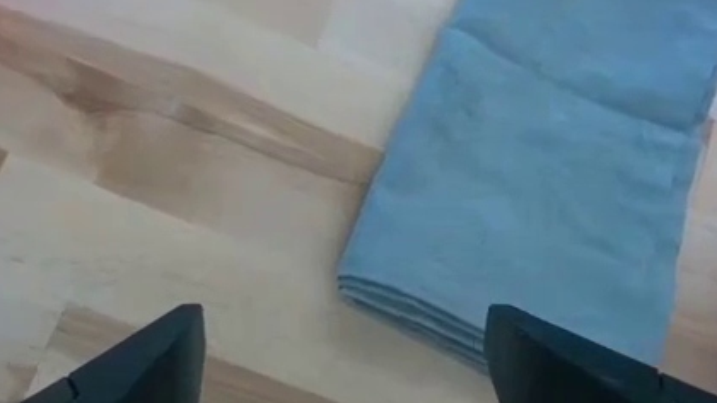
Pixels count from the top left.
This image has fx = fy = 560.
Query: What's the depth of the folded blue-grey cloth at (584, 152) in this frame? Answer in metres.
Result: About 0.246 metres.
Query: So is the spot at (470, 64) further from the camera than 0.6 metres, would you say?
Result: No.
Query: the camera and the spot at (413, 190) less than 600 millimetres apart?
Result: Yes.
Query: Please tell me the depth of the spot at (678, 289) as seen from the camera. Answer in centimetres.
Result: About 25.1 centimetres.
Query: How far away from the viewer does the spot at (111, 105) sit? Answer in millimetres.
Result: About 216 millimetres.
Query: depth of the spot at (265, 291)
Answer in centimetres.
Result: About 21.4 centimetres.
